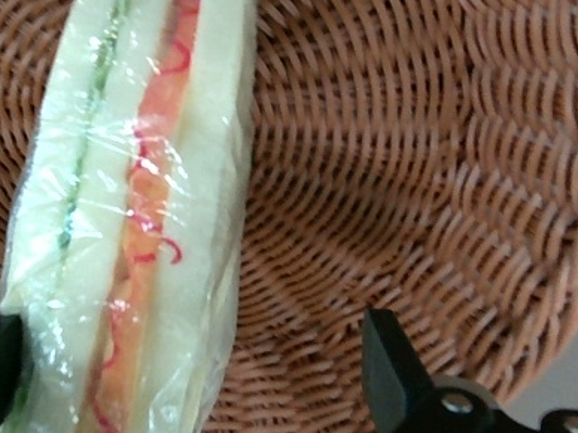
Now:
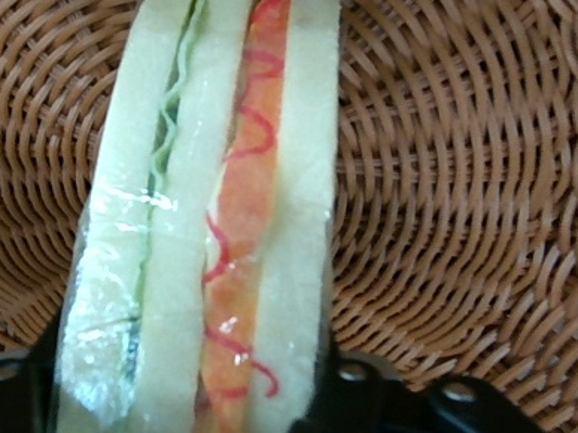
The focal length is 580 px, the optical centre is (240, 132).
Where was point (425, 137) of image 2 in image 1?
[343, 68]
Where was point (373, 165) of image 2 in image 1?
[301, 95]
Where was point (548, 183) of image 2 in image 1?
[453, 107]
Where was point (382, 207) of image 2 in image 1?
[312, 133]
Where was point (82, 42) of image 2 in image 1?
out of view
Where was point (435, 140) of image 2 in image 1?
[352, 71]
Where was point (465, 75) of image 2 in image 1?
[373, 12]
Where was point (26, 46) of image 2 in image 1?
out of view
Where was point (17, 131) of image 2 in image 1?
out of view
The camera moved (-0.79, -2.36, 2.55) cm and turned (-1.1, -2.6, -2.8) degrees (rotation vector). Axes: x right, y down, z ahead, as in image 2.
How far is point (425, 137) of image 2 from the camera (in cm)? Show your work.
In image 1: (343, 68)
Lens distortion: small
With the camera's turn undone = (343, 68) rotated by (1.1, 2.6, 2.8) degrees = (374, 62)
Parallax in y = 62 − 137 = -75 px
Pixels from centre = 62 − 132 = -70 px
Depth = (focal length × move down − pixels from centre × move ahead) ÷ parallax = (580 × (-2.36) − (-70) × 2.55) ÷ (-75) = (-1368.8 − (-178.5)) ÷ (-75) = -1190.3 ÷ (-75) = 15.9 cm
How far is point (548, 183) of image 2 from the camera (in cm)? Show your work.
In image 1: (453, 107)
Lens distortion: small
With the camera's turn undone = (453, 107) rotated by (1.1, 2.6, 2.8) degrees = (485, 107)
Parallax in y = 107 − 183 = -76 px
Pixels from centre = 107 − 132 = -25 px
Depth = (focal length × move down − pixels from centre × move ahead) ÷ parallax = (580 × (-2.36) − (-25) × 2.55) ÷ (-76) = (-1368.8 − (-63.75)) ÷ (-76) = -1305.05 ÷ (-76) = 17.2 cm
